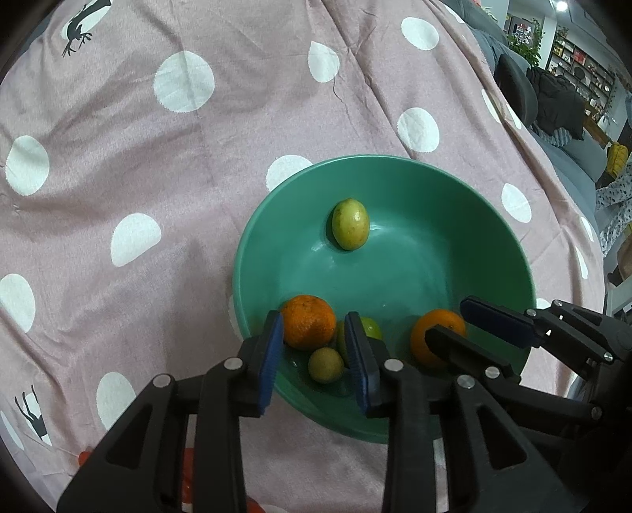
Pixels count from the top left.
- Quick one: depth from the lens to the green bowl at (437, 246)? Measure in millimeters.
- The depth is 219 millimeters.
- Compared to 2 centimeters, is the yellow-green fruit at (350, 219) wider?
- yes
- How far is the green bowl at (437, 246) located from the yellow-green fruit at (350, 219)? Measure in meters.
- 0.096 meters
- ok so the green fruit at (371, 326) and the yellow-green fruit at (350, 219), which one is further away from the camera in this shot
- Looks like the yellow-green fruit.
